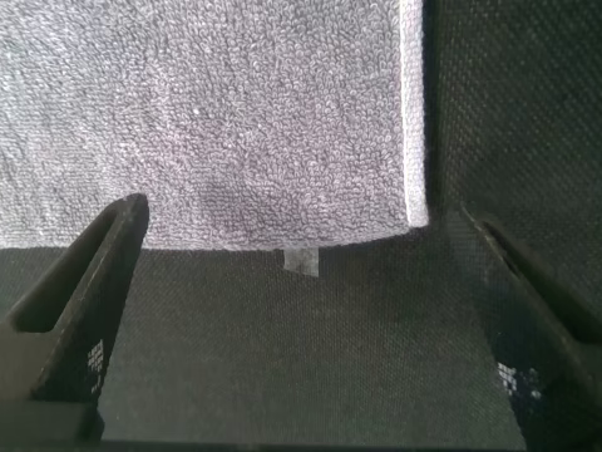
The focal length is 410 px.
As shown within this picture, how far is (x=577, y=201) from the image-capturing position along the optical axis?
13.4 cm

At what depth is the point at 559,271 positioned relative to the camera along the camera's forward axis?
146mm

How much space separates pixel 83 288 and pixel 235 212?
0.069 m

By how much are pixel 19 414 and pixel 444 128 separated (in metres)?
0.126

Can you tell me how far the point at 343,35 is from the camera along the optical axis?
0.115 m

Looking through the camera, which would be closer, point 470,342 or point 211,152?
point 211,152

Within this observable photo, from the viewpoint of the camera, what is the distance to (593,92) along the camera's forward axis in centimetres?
11.8

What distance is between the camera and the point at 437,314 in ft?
0.537

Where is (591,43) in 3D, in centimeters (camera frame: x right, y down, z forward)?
(7.5, -4.7, 11.3)

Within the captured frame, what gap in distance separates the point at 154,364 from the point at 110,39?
16.0cm

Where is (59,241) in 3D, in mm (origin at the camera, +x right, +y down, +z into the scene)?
(-105, 7, 167)

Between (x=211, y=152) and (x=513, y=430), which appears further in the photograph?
(x=513, y=430)

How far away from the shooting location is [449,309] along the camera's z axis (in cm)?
16.2

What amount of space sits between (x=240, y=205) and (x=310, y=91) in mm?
46

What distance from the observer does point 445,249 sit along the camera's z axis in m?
0.149

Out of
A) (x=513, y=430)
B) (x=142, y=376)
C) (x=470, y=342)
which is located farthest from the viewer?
(x=142, y=376)

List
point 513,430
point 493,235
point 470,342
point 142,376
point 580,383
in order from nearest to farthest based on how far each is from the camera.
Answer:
point 580,383, point 493,235, point 470,342, point 513,430, point 142,376

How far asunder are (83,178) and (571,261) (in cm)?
17.6

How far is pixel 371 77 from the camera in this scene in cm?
11.9

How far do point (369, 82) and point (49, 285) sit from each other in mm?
98

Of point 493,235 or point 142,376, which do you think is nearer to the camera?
point 493,235

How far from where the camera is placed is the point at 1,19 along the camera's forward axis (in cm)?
12.4

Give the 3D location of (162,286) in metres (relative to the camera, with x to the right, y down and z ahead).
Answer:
(-0.064, 0.028, 0.182)
